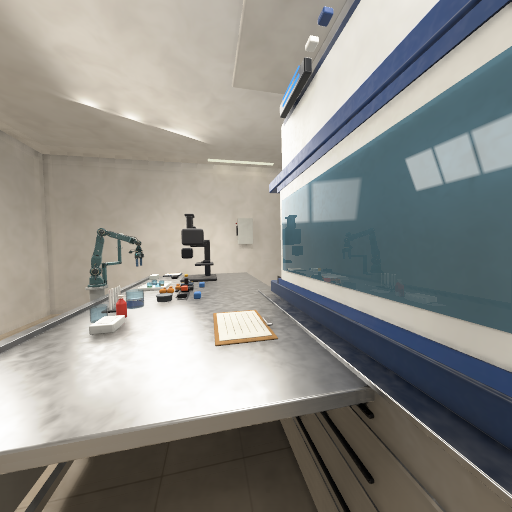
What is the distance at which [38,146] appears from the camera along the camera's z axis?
393.5 centimetres

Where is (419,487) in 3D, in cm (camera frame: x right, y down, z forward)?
(37.4, 53.0, 49.4)

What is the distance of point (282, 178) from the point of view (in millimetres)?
1536

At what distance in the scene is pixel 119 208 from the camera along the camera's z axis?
4.551 meters

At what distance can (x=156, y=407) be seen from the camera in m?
0.565

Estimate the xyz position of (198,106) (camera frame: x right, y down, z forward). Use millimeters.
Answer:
(-779, -2025, 2926)

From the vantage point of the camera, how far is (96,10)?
173.7 cm

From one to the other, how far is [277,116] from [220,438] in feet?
12.279

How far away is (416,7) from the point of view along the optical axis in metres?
0.654

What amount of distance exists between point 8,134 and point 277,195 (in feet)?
16.107

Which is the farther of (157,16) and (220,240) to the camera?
(220,240)

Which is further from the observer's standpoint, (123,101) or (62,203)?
(62,203)

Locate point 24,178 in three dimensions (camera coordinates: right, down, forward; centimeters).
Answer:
(-408.2, -136.6, 380.8)

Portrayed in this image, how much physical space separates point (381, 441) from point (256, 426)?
1175mm

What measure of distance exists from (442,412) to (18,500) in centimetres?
161.8

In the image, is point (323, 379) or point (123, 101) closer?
point (323, 379)

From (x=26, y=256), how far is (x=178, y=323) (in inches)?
175.61

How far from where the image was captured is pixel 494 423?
41.3 centimetres

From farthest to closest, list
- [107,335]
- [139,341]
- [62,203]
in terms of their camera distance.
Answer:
[62,203] > [107,335] > [139,341]

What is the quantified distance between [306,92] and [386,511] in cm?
191.9

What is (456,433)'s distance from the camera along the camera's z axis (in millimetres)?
435

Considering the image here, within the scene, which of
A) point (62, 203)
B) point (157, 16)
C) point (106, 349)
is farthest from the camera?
point (62, 203)

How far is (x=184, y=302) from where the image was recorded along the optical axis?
1.692 metres
